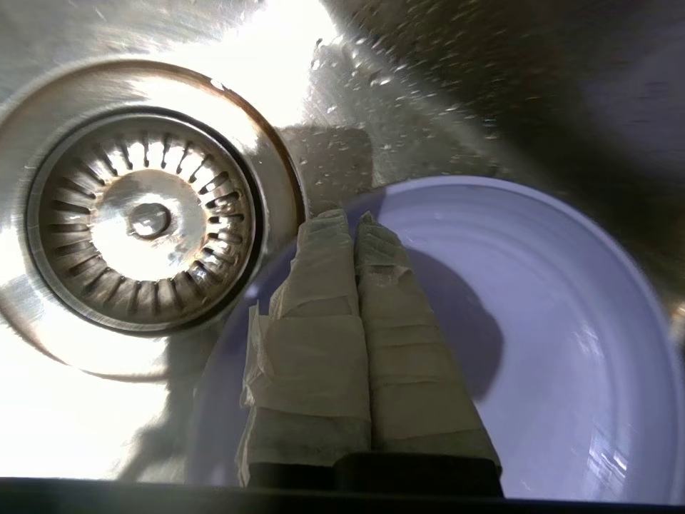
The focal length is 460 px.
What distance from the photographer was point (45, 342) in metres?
0.159

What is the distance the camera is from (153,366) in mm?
175

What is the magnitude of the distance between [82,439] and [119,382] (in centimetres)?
2.3

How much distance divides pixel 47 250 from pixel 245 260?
73 millimetres

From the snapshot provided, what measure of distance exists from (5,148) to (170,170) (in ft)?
0.193

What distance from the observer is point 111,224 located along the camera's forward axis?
169 millimetres

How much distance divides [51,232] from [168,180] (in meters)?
0.047

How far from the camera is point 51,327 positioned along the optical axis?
6.29 inches

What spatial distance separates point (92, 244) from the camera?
0.545 feet

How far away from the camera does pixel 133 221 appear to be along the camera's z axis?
0.172m

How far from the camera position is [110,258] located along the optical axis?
0.553 feet

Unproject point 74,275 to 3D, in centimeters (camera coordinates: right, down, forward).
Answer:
(-10.0, 0.7, 16.3)

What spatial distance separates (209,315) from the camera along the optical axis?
18.0cm

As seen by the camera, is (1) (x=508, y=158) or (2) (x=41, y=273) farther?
(1) (x=508, y=158)

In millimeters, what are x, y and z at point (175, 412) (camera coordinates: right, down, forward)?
(-67, 62, 178)

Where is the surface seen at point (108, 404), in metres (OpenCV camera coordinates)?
(-0.089, 0.056, 0.167)

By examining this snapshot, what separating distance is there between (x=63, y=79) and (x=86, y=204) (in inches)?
1.96

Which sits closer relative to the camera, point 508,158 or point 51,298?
point 51,298

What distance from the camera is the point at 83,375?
0.165 meters
